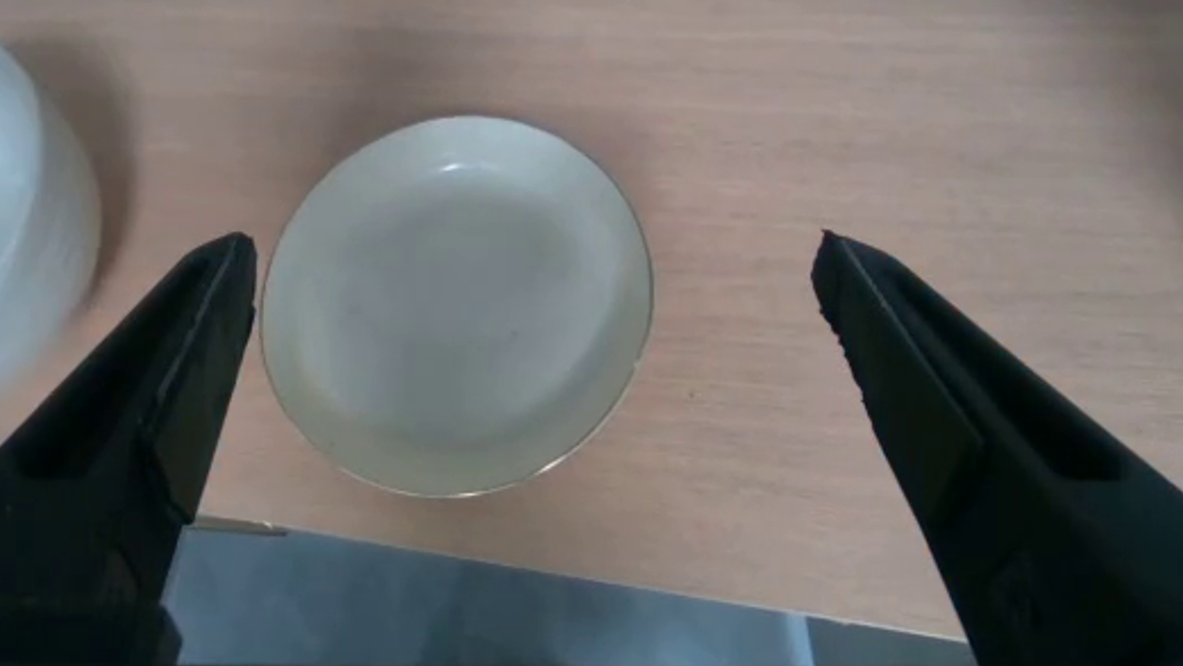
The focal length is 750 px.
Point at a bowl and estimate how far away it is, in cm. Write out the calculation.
Location: (459, 296)
Edges: (327, 177), (587, 438)
Apparent size = sqrt((587 - 327)**2 + (438 - 177)**2) = 368 px
Real size ~ 14.9 cm
Depth = focal length * real size / apparent size = 750 * 14.9 / 368 = 30.4 cm
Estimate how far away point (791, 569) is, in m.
0.252
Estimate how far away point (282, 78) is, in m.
0.370
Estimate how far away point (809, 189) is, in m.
0.300
